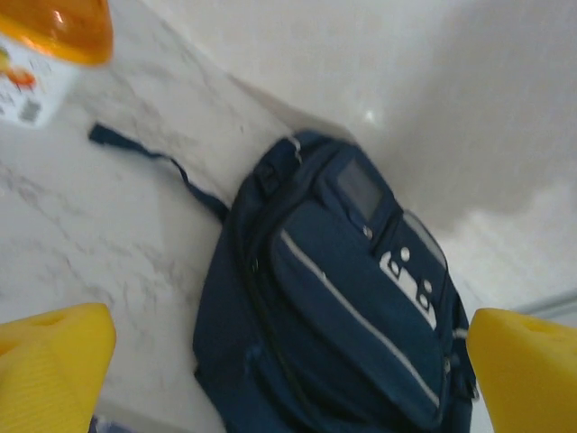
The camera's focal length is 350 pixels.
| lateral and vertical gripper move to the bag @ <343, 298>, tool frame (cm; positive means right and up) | (5.0, -16.7) |
